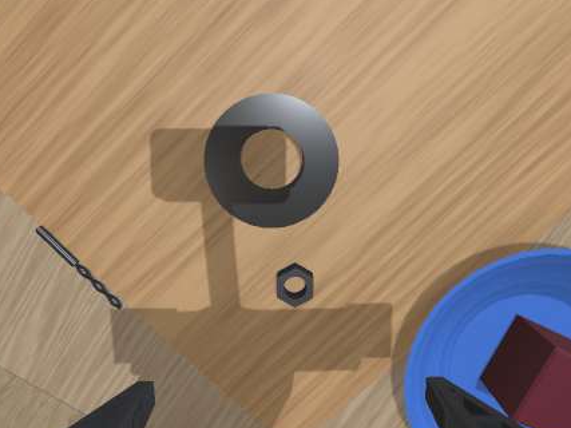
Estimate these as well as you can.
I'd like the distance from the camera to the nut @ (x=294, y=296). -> Roughly 278 mm
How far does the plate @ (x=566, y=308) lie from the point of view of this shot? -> Roughly 285 mm
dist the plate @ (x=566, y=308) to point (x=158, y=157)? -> Roughly 235 mm
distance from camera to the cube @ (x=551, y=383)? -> Roughly 248 mm
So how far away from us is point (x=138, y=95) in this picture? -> Roughly 261 mm
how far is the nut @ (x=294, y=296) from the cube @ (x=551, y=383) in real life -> Roughly 131 mm
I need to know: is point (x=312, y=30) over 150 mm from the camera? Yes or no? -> Yes
